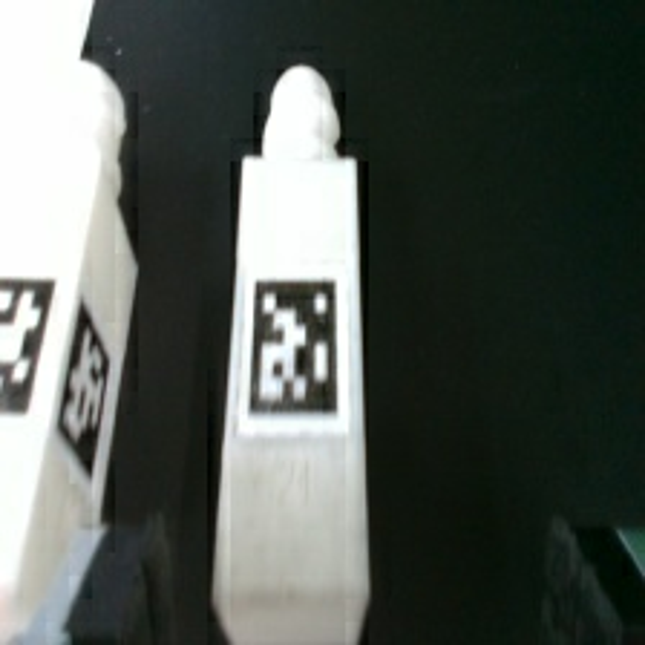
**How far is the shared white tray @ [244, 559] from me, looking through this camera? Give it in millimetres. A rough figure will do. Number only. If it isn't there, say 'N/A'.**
N/A

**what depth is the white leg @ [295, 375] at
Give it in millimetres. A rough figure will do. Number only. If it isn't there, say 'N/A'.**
100

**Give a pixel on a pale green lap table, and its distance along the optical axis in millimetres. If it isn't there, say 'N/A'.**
N/A

